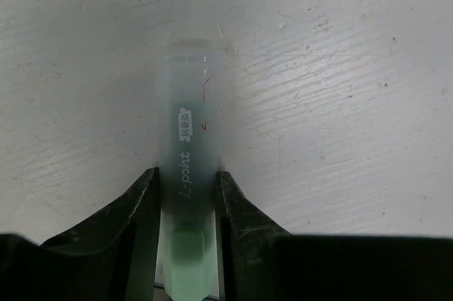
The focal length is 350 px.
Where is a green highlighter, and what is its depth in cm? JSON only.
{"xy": [187, 71], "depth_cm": 12.2}
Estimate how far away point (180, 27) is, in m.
0.126
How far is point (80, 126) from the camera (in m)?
0.142
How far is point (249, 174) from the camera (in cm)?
15.0
